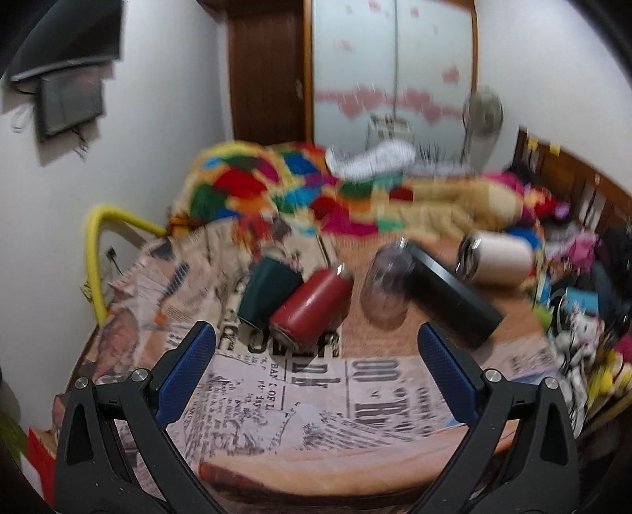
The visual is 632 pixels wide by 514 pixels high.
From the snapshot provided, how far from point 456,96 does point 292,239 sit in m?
2.24

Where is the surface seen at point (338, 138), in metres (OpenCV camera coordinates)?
(0.194, -1.041, 2.009)

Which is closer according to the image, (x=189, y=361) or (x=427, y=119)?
(x=189, y=361)

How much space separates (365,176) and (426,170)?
0.786ft

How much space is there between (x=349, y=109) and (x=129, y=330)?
2.16m

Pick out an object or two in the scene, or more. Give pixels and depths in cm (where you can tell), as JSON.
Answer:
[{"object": "white tumbler", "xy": [496, 257], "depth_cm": 31.7}, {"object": "dark green cup", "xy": [267, 293], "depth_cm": 30.2}, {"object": "black flask", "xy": [450, 295], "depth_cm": 29.3}, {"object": "clear cup", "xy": [385, 293]}, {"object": "red flask", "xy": [310, 307], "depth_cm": 29.0}, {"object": "newspaper-covered table", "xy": [316, 399], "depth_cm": 24.6}]

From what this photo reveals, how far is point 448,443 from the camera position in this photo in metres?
0.18

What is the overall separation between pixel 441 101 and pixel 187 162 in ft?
7.65

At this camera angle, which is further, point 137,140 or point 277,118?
point 277,118

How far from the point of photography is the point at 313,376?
26.9cm

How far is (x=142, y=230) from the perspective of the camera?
3.805ft

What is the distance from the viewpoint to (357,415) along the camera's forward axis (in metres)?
0.23

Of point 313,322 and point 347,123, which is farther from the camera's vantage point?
point 347,123

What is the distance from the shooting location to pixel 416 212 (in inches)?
27.52

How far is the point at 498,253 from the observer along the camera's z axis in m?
0.32

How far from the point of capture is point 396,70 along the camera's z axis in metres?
1.57

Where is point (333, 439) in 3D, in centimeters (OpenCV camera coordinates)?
(1.8, 20.0, 20.7)

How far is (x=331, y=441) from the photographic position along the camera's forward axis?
0.20 meters
